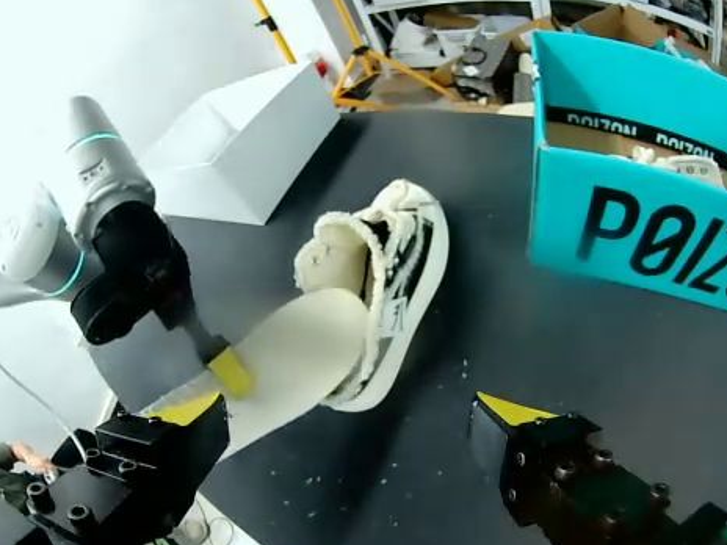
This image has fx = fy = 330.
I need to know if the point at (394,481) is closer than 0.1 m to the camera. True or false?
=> False
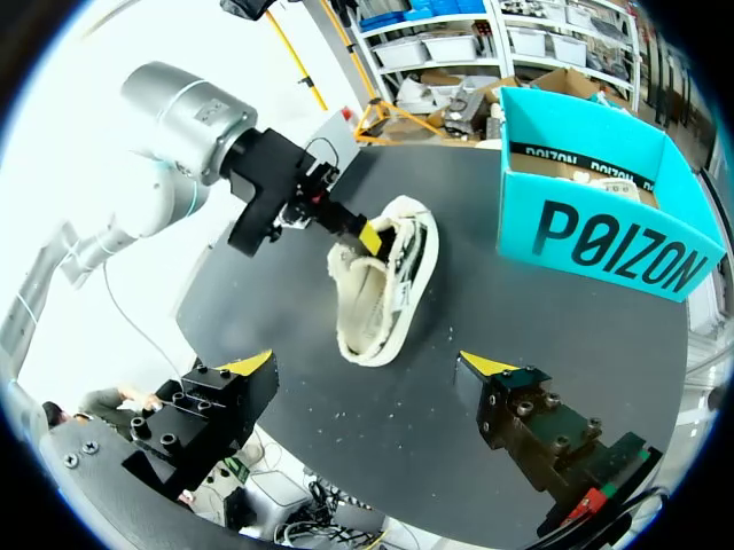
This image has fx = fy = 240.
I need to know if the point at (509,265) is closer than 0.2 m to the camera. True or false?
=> False
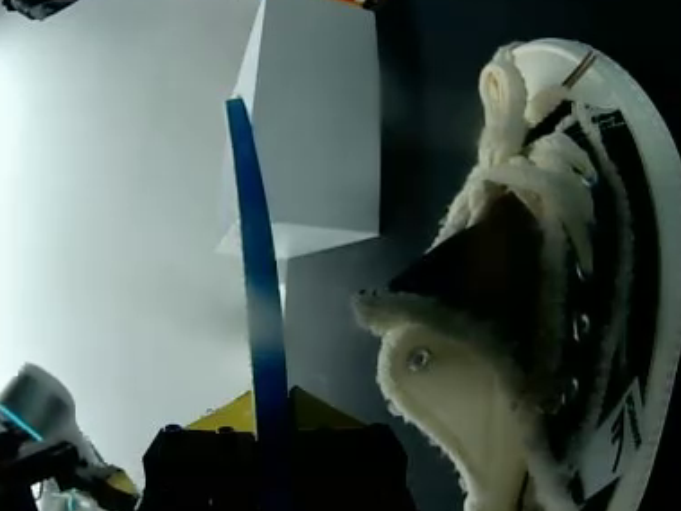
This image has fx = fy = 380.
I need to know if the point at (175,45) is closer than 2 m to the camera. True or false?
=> True
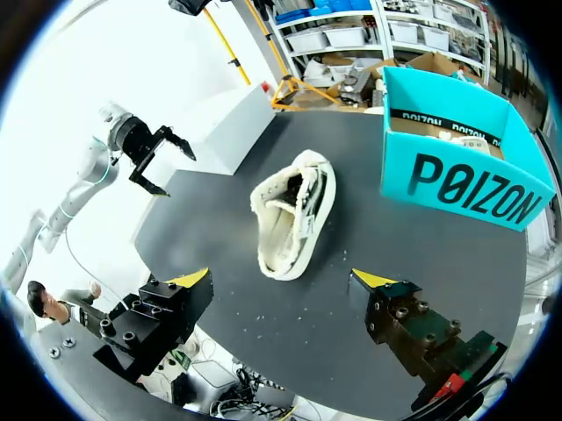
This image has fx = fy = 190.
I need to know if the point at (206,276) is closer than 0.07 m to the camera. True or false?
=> False
